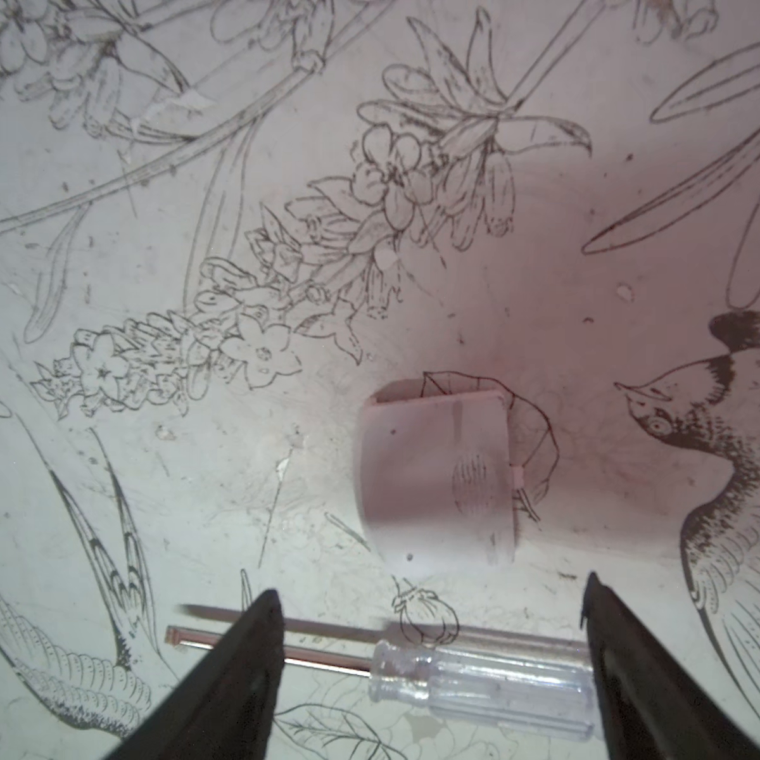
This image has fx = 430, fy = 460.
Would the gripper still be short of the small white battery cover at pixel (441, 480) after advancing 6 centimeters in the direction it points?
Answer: No
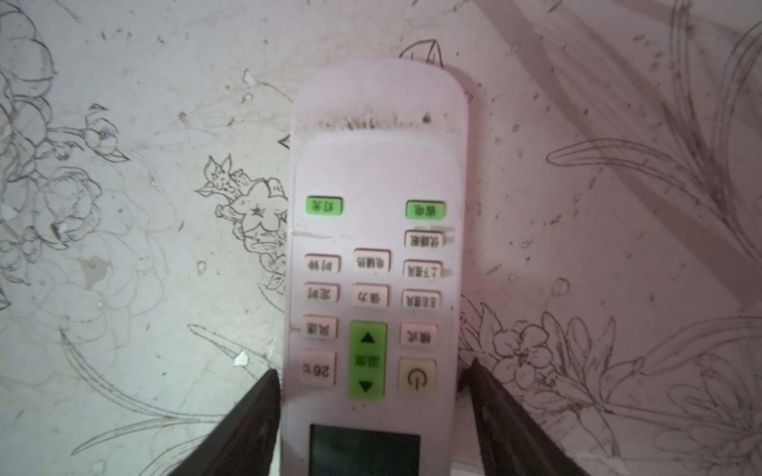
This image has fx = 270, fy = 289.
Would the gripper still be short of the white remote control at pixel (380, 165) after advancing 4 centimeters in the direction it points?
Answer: No
